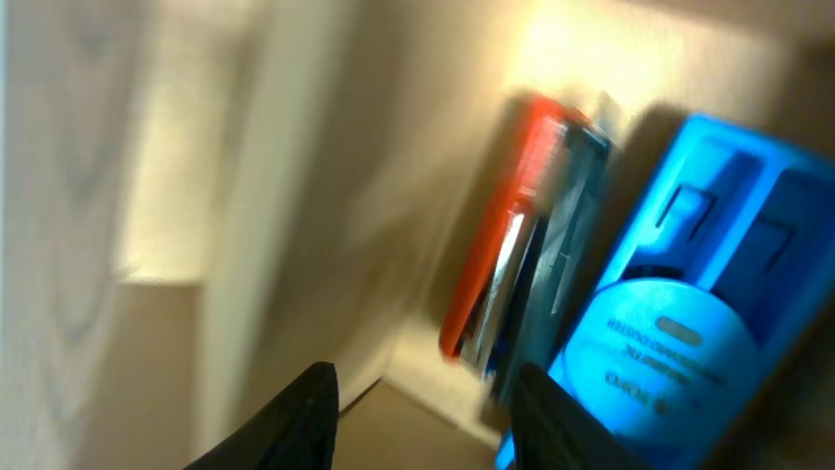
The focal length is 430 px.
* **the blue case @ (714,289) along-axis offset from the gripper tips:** 37 millimetres.
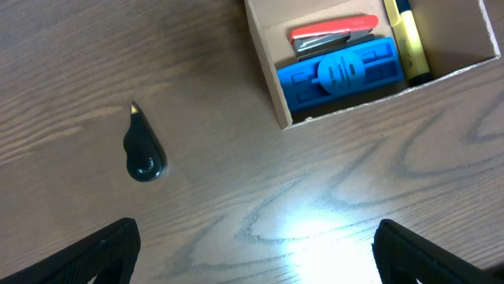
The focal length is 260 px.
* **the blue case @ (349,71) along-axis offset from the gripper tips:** 227 millimetres.
